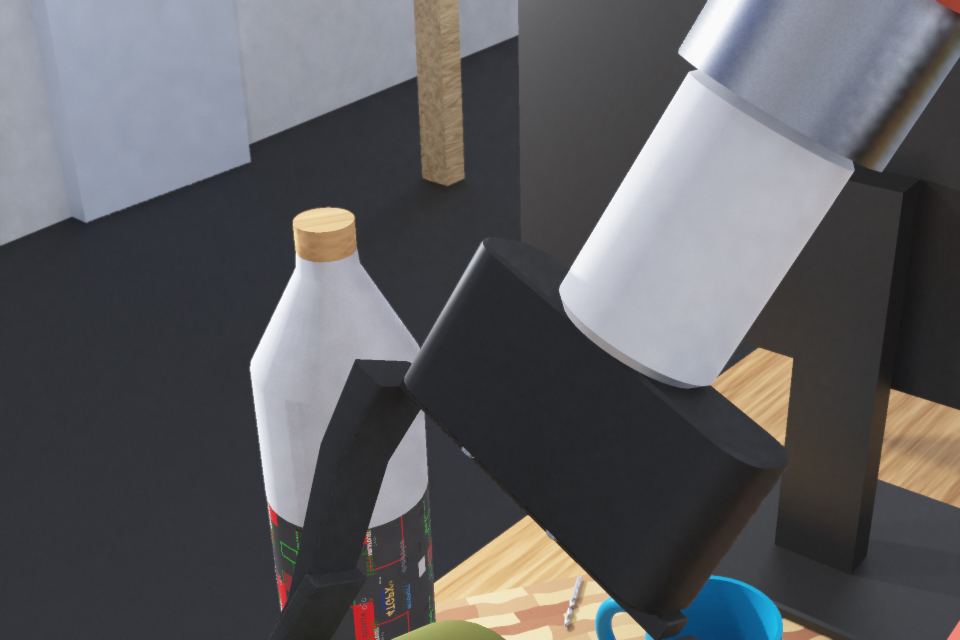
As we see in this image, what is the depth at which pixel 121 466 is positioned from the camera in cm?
256.8

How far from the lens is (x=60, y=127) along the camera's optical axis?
353.8cm

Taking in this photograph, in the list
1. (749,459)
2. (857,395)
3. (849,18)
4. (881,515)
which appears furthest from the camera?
(881,515)

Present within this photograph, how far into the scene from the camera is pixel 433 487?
247.7cm

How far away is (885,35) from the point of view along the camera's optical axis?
0.279 meters

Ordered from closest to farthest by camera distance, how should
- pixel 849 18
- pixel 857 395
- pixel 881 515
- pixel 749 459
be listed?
1. pixel 849 18
2. pixel 749 459
3. pixel 857 395
4. pixel 881 515

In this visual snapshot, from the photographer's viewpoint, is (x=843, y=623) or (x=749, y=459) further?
(x=843, y=623)

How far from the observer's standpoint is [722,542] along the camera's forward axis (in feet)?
1.032

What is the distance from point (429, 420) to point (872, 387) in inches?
76.38

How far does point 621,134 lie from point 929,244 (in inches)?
8.41

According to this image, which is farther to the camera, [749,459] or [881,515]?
[881,515]

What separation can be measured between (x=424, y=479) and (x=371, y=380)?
33.2 cm

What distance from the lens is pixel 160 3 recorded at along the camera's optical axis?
3.614 metres

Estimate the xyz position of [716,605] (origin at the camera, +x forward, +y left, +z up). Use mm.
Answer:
(755, -137, -166)

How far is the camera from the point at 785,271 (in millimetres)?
314

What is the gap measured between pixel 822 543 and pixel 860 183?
254 mm

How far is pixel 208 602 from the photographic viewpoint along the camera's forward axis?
86.58 inches

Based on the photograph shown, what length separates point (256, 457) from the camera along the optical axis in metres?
2.584

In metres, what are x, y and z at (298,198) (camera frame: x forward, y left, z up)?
(3.766, 0.526, 0.352)

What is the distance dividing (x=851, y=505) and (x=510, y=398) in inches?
21.78

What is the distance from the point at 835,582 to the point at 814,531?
0.035 metres

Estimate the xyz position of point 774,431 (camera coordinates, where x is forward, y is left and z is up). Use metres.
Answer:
(1.024, -0.232, -0.088)

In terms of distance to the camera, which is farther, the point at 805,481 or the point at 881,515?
the point at 881,515
